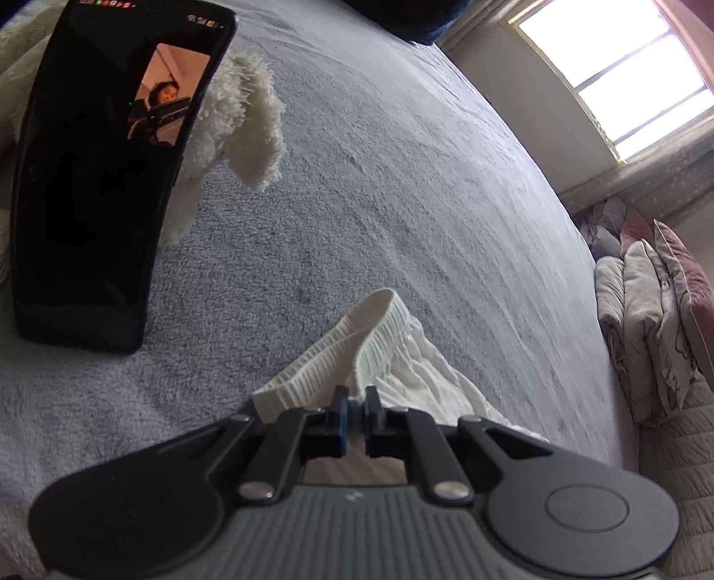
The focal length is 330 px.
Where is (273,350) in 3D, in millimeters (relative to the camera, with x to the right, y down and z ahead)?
(-47, 21, 191)

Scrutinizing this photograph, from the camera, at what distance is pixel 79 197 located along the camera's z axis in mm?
90

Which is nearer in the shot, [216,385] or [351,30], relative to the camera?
[216,385]

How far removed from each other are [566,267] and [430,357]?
0.799 metres

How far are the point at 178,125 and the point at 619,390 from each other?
1209mm

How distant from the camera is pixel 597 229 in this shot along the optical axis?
1.700 metres

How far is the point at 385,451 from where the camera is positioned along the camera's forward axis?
10.0 cm

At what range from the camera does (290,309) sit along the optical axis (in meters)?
0.207

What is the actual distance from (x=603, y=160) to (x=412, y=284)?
2533mm

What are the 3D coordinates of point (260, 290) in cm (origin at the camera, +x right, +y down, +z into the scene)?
(-5.7, -1.5, 19.9)

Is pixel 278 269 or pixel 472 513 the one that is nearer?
pixel 472 513

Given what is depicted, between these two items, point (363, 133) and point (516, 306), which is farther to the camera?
point (516, 306)

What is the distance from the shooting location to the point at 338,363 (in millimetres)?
182

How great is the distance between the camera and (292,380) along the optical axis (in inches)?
6.43

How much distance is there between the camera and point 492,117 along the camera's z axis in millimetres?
1058

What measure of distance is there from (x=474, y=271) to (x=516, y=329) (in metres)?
0.104

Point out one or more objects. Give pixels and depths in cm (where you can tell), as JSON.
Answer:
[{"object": "black phone", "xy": [89, 179], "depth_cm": 8.9}, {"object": "pink pillow", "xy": [687, 284]}, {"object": "grey bed", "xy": [424, 188], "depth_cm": 39.1}, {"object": "white plush toy", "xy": [237, 116], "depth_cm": 13.1}]

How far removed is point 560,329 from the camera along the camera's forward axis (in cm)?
54.8
